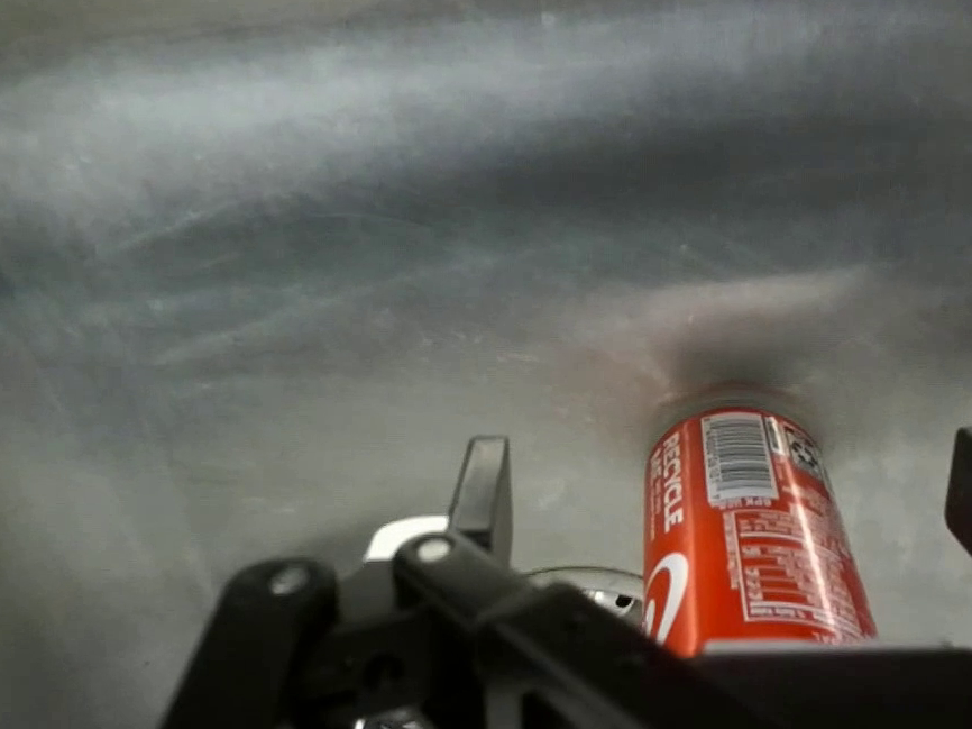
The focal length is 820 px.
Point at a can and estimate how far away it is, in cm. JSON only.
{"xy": [750, 568], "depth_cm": 19.2}
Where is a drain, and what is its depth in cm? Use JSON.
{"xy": [625, 589], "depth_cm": 30.1}
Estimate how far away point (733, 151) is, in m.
0.213
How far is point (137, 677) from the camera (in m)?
0.300
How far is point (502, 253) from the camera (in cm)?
23.0
